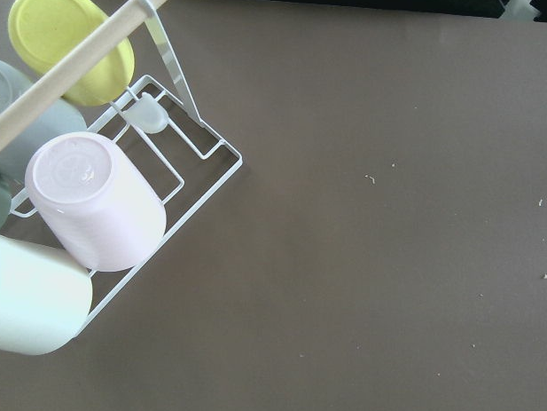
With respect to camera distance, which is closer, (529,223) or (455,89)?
(529,223)

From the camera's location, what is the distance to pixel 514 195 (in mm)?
402

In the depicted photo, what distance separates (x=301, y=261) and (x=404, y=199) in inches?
4.59

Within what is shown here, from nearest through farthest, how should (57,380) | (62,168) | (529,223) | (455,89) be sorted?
1. (62,168)
2. (57,380)
3. (529,223)
4. (455,89)

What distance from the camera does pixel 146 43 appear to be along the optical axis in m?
0.43

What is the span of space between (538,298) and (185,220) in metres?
0.34

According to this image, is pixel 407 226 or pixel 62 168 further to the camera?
pixel 407 226

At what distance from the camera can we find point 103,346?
14.27 inches

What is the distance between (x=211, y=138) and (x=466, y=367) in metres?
0.32

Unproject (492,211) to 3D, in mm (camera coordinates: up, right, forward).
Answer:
(-6, 211, 398)

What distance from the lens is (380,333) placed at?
0.37 metres

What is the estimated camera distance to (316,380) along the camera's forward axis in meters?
0.36

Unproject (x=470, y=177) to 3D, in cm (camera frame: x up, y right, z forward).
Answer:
(2.8, 19.3, 40.5)

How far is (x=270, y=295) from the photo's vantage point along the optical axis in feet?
1.23

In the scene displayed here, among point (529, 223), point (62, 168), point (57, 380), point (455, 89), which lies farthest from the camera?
point (455, 89)

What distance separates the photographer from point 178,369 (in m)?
0.36

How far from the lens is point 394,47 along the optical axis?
436mm

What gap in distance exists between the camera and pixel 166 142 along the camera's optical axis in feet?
1.33

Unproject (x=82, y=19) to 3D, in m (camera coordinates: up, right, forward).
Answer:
(0.116, -0.119, 0.258)

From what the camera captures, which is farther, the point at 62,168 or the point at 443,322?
the point at 443,322

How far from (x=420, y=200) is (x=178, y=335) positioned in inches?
10.18

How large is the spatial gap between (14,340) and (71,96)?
166 mm

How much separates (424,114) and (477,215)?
11.3cm
